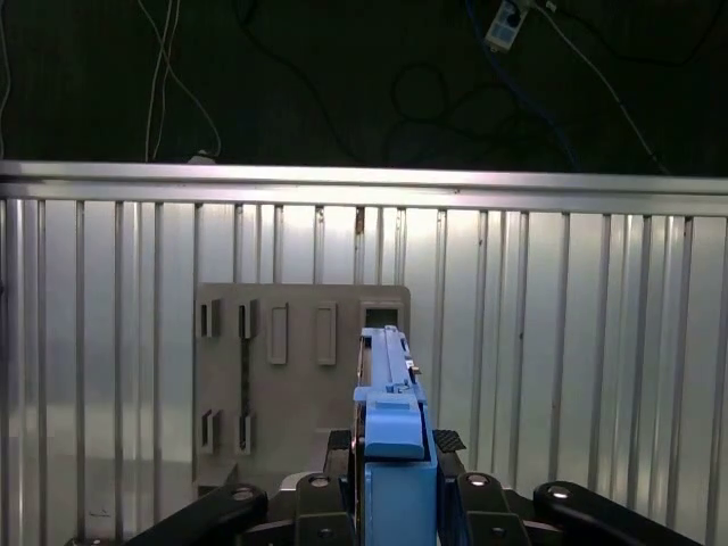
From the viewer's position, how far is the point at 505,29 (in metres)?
1.23

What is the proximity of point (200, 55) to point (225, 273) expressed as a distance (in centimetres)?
109.0

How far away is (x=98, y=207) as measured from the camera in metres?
0.44

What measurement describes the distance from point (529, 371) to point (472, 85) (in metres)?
1.04

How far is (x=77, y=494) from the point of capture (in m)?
0.46

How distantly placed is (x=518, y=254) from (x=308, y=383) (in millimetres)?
238

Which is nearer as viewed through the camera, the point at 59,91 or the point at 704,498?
the point at 704,498

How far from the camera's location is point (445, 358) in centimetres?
44.3

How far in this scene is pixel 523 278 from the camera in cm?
44.0

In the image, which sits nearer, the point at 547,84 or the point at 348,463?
the point at 348,463

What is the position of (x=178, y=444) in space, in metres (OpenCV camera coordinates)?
(-0.184, 0.167, 0.451)

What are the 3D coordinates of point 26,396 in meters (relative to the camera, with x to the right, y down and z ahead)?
(-0.338, 0.120, 0.452)

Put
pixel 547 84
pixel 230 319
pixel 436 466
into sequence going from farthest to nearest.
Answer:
pixel 547 84, pixel 230 319, pixel 436 466

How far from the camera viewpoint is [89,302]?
446 millimetres

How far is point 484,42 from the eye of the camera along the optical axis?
124.7 cm

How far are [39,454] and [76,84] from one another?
1.22 meters

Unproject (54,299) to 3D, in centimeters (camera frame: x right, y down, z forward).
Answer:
(-30.6, 2.2, 44.6)

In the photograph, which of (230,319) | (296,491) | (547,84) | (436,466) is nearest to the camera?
(296,491)

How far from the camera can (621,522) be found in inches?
3.81

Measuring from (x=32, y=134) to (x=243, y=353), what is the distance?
1307 millimetres

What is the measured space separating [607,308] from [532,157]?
941mm

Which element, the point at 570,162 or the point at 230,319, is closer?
the point at 230,319

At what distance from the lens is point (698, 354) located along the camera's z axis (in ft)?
1.43
